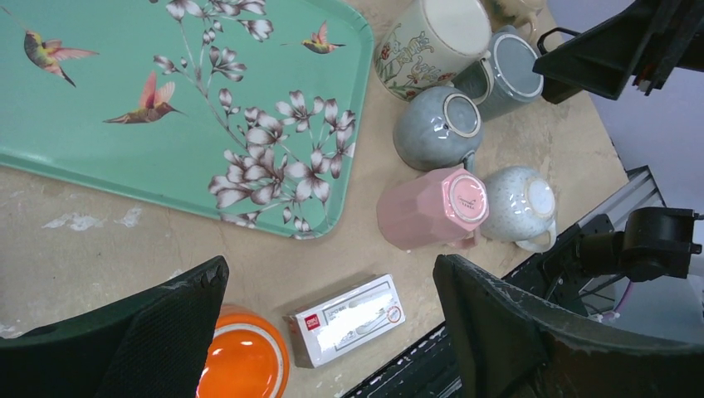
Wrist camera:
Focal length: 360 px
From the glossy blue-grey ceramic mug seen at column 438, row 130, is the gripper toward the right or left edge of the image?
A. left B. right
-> A. left
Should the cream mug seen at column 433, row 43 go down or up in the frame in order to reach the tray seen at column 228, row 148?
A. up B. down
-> B. down
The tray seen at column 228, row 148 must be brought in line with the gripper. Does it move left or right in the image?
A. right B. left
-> A. right
